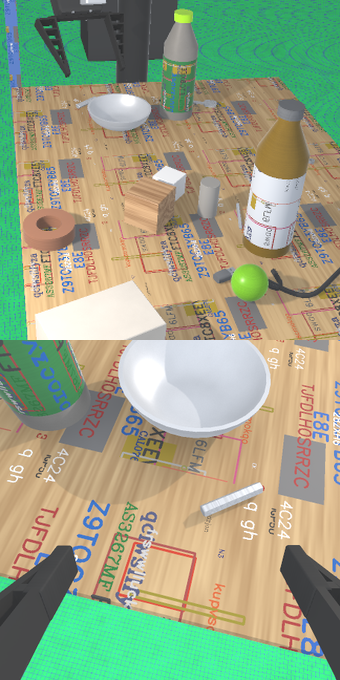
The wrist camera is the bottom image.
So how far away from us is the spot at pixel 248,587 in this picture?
144 mm
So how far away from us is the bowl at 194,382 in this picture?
201 mm
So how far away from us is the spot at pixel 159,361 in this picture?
197 mm
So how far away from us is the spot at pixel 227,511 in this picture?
162 mm
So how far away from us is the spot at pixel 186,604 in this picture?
141 mm
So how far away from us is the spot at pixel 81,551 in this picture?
154 mm
